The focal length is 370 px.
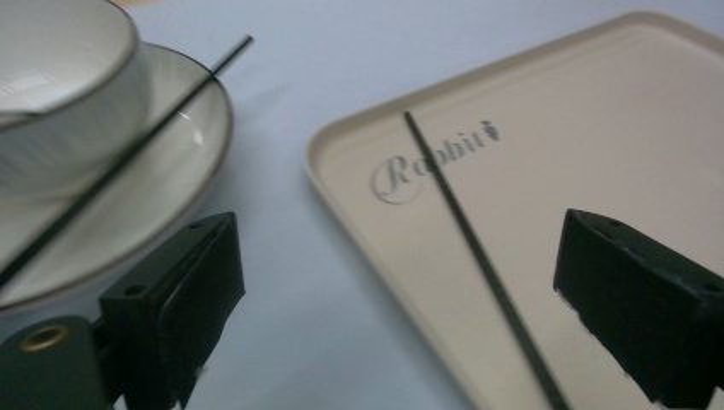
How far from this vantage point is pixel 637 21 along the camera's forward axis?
0.342 m

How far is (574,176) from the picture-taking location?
0.734 ft

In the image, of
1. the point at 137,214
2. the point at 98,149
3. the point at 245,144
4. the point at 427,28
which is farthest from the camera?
the point at 427,28

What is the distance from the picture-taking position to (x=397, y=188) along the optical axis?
210 millimetres

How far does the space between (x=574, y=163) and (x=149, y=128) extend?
0.799 ft

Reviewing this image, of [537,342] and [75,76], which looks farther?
[75,76]

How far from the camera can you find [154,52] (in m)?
0.232

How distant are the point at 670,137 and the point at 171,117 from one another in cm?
31.5

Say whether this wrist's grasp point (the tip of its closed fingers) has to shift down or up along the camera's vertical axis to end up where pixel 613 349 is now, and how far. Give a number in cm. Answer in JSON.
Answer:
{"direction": "down", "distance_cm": 2.3}

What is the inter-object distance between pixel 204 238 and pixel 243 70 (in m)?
0.226

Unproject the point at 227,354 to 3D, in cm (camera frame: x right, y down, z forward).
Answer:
(-5.6, 6.2, 15.4)

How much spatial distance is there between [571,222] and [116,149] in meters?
0.180

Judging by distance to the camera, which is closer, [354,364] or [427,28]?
[354,364]

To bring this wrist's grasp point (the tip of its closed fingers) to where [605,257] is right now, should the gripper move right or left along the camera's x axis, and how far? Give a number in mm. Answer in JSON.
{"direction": "right", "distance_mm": 42}

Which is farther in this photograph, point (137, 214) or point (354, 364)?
point (137, 214)

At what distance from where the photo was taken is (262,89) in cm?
26.0

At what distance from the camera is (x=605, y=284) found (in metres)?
0.079

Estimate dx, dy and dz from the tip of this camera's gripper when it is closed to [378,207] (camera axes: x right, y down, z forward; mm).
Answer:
(-1, -6, 88)

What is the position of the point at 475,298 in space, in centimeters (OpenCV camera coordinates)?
(5.3, 4.3, 17.3)

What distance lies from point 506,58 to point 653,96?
115 mm

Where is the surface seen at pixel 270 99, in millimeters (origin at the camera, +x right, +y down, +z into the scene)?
(-63, -72, 254)

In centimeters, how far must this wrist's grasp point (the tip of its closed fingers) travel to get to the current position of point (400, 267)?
7.1

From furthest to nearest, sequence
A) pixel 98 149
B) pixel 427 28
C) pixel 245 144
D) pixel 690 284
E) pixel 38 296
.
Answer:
pixel 427 28
pixel 245 144
pixel 98 149
pixel 38 296
pixel 690 284

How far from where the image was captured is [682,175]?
23.0 cm

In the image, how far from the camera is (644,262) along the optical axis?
70mm

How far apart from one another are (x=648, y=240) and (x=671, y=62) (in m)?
0.331

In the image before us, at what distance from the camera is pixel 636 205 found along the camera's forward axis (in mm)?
212
